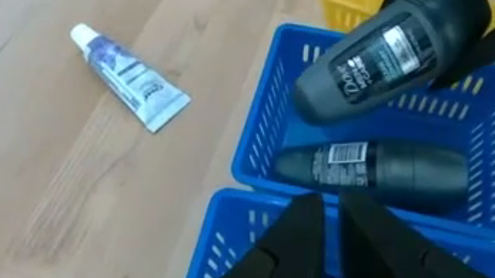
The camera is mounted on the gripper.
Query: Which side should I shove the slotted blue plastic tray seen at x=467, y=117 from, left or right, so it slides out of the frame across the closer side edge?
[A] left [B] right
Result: A
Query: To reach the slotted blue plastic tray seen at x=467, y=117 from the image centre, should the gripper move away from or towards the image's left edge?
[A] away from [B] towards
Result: A
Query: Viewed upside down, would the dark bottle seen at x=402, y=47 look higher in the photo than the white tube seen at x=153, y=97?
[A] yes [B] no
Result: B
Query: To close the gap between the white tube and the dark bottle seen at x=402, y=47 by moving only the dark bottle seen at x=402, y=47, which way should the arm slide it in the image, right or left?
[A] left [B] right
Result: A
